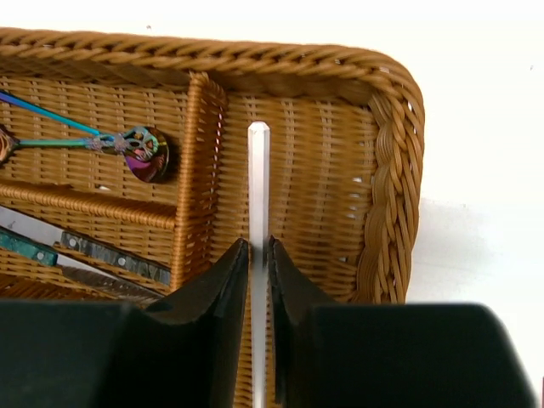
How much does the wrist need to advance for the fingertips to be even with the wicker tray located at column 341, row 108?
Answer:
11.1 centimeters
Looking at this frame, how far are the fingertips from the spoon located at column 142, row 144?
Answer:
14.4 centimeters
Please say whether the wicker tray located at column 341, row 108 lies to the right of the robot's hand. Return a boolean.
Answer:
true
